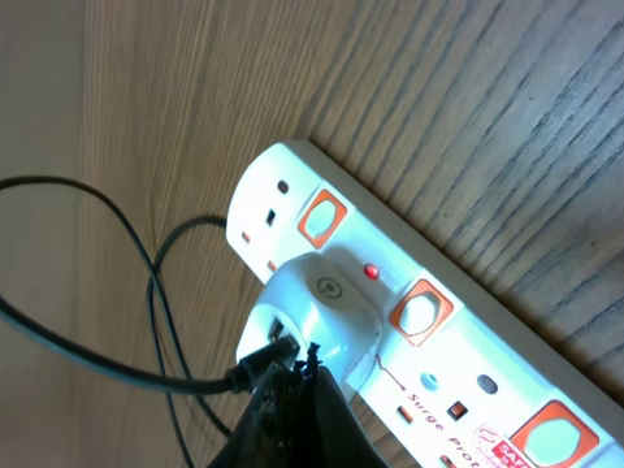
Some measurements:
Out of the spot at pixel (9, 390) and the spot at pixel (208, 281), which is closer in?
The spot at pixel (208, 281)
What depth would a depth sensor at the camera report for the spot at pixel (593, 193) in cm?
Approximately 12.8 cm
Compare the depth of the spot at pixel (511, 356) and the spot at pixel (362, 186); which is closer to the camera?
The spot at pixel (511, 356)
